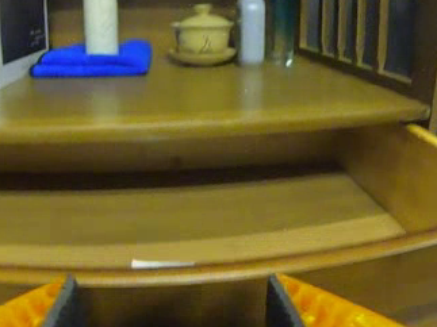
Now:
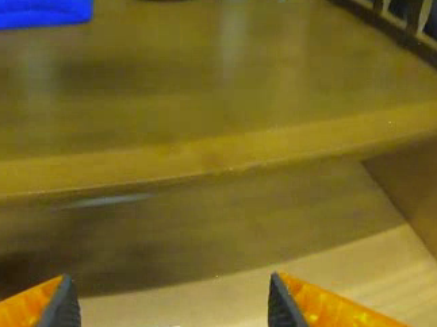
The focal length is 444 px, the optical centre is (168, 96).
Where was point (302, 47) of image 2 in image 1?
[291, 84]
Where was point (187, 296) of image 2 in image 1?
[203, 246]
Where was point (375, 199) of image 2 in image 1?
[360, 197]
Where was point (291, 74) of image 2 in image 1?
[277, 94]
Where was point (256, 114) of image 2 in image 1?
[246, 108]
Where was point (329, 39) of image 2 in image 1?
[313, 81]
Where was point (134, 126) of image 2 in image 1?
[168, 111]
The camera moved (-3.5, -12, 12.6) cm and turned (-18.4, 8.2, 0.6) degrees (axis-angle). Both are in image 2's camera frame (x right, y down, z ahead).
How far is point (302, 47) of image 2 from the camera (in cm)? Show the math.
Match in image 1: (291, 84)
Lens distortion: too large to triangulate
Depth ≈ 31.5 cm
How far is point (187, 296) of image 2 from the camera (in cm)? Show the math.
Match in image 1: (203, 246)
Lens distortion: too large to triangulate
Depth ≈ 25.4 cm
